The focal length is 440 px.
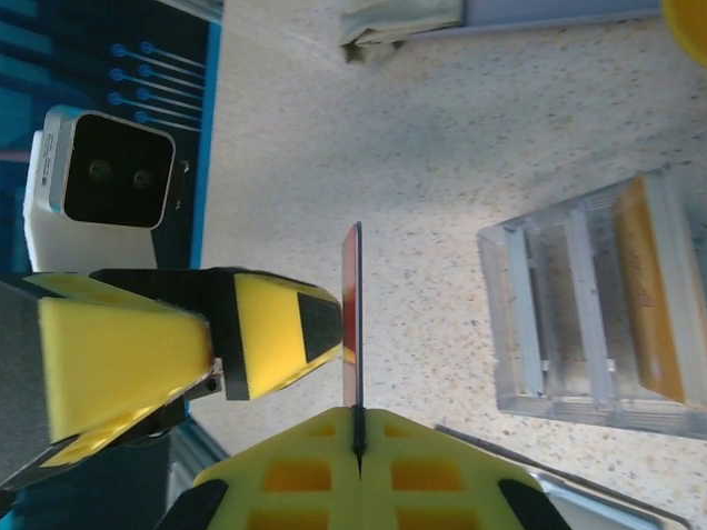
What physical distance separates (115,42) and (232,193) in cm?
31.3

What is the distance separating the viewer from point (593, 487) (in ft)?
0.78

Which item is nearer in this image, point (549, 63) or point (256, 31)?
point (549, 63)

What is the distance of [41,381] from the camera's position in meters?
0.10

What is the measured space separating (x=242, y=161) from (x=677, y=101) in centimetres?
50.4

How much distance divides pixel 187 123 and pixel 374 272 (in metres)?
0.54

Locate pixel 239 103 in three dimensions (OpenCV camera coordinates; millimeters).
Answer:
(-164, -231, 625)

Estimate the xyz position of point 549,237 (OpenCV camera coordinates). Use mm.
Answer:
(119, -17, 264)

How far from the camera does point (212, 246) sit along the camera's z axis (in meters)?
0.67

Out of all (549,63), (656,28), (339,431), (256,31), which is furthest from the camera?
(256,31)

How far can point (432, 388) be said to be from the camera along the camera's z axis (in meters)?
0.33

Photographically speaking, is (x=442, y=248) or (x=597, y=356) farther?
(x=442, y=248)

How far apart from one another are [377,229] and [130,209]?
234 millimetres

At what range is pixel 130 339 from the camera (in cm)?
10.6

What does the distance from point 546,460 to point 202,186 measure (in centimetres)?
65.2

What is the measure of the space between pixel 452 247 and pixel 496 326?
71 millimetres

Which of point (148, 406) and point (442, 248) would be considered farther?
point (442, 248)

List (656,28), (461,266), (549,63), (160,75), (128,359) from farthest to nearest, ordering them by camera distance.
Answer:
(160,75), (461,266), (549,63), (656,28), (128,359)

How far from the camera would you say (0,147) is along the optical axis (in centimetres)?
60.1

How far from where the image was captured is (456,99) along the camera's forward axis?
1.071 feet

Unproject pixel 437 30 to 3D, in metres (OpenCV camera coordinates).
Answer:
(0.063, -0.176, 0.326)

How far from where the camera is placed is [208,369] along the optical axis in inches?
4.34

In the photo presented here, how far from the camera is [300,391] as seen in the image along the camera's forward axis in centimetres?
46.6
